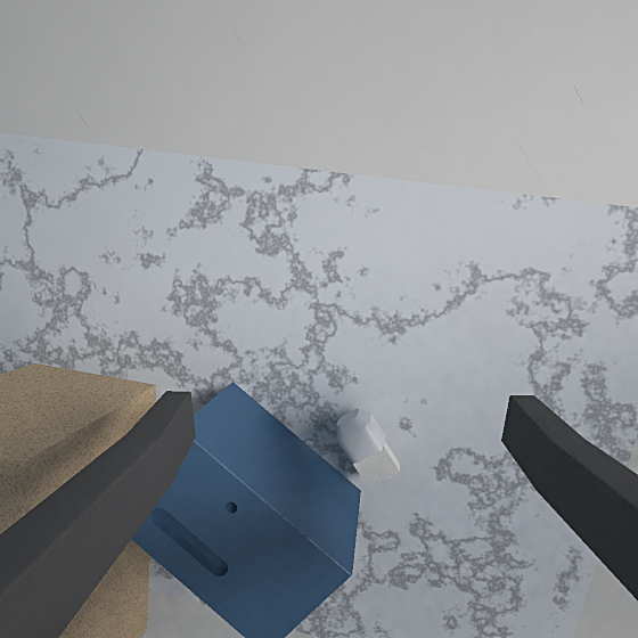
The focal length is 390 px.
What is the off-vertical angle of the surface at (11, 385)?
0 degrees
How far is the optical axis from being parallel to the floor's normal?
14 degrees
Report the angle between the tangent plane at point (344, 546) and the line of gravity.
0 degrees
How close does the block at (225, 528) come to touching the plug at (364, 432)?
0.5 in
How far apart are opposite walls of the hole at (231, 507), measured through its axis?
0.2 in
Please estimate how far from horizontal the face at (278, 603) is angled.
0 degrees
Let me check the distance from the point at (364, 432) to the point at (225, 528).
3.1 in
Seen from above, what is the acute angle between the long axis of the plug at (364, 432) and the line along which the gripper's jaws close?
56 degrees
